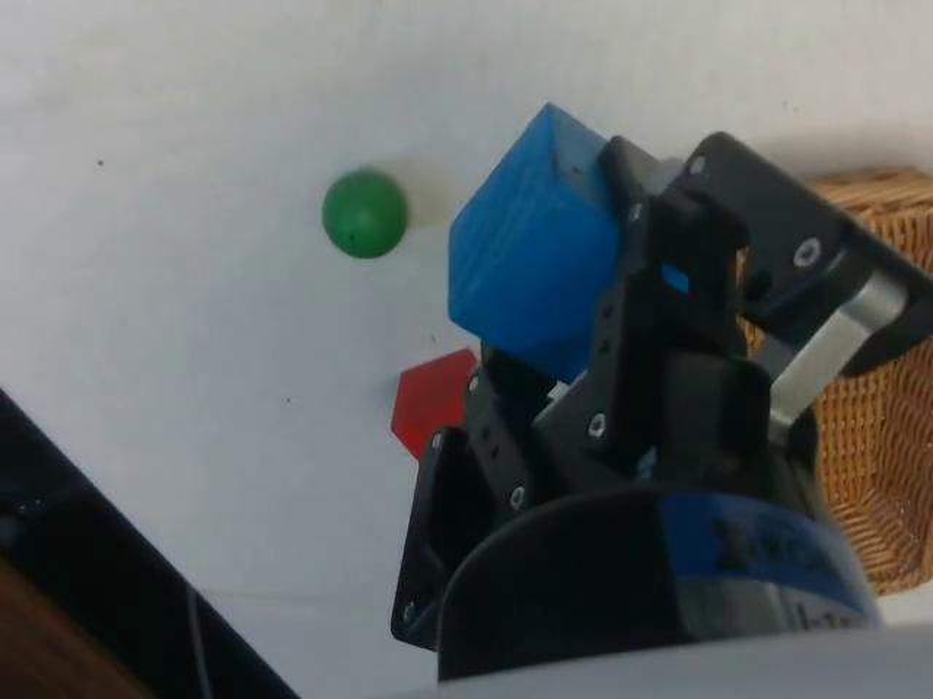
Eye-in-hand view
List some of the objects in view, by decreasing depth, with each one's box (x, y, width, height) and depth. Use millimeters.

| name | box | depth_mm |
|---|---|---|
| wicker basket | [811, 169, 122, 425] | 553 |
| red block | [391, 348, 86, 111] | 518 |
| green ball | [322, 169, 86, 89] | 431 |

